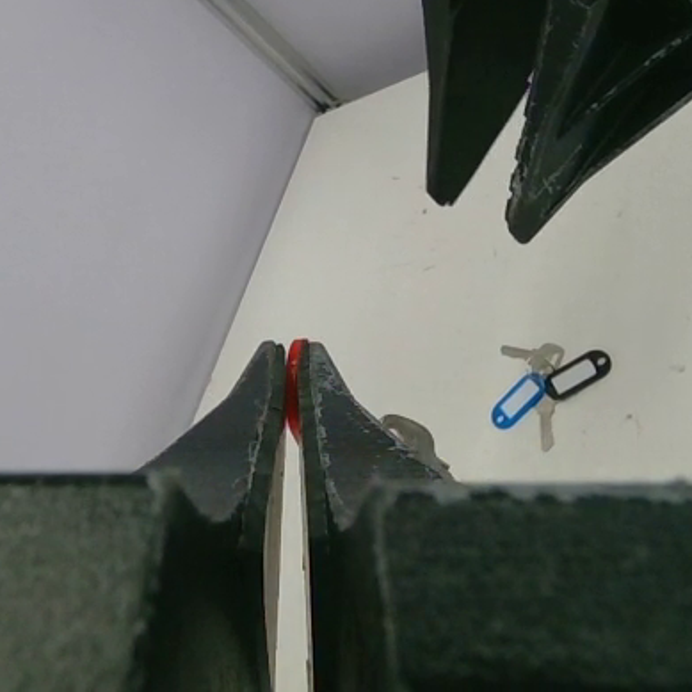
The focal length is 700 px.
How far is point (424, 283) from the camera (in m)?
0.638
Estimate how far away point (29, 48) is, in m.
0.743
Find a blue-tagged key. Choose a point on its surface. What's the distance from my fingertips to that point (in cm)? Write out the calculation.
Where the fingertips would meet: pixel (298, 356), depth: about 14.9 cm
Blue-tagged key: pixel (523, 397), depth: about 49.6 cm
Forward = object depth - fingertip depth = 49.6 - 14.9 = 34.7 cm
Right of the fingertips: about 16.1 cm
Down from the fingertips: about 7.1 cm
Distance = sqrt(forward^2 + right^2 + down^2) = sqrt(34.7^2 + 16.1^2 + 7.1^2) = 38.9 cm
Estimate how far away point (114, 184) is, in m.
0.790
